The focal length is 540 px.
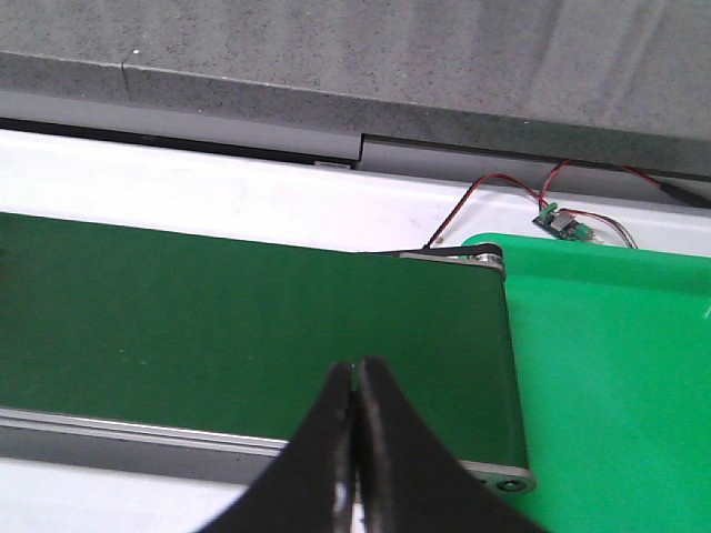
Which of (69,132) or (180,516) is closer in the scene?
(180,516)

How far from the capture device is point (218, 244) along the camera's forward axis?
1.301 ft

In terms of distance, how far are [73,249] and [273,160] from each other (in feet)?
0.798

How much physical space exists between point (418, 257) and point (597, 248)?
173 mm

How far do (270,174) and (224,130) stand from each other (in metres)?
0.066

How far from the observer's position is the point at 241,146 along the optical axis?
574 mm

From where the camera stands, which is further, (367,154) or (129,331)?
(367,154)

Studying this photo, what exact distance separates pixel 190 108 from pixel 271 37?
0.119 m

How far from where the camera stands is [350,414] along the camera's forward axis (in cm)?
8.9

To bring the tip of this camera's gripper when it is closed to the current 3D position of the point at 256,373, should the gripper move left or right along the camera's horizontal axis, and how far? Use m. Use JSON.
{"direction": "left", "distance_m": 0.063}

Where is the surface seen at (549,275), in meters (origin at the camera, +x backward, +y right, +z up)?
(-0.478, 0.166, -0.018)

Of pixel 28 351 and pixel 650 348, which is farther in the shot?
pixel 650 348

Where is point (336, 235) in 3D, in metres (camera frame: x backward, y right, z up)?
(-0.501, -0.022, 0.018)

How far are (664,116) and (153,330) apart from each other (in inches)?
18.91

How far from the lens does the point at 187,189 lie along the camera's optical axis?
53.1 cm

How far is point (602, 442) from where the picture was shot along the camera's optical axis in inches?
14.77

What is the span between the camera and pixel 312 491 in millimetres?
68

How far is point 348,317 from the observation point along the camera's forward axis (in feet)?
1.187

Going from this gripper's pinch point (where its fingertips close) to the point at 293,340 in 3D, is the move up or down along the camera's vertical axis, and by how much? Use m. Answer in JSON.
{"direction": "down", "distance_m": 0.023}

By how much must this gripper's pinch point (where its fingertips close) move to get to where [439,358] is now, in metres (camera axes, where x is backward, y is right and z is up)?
(-0.226, 0.050, -0.033)

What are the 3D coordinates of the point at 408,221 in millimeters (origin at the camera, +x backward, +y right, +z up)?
(-522, 47, 32)

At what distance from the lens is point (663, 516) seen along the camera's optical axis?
34.3 centimetres

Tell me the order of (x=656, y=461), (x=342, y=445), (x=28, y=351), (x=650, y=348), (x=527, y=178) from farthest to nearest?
(x=527, y=178)
(x=650, y=348)
(x=656, y=461)
(x=28, y=351)
(x=342, y=445)

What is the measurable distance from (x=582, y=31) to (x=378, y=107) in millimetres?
300

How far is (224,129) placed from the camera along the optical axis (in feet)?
1.830

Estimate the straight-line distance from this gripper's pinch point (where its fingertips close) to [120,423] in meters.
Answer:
0.237

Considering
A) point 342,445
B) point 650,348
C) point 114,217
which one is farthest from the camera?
point 114,217
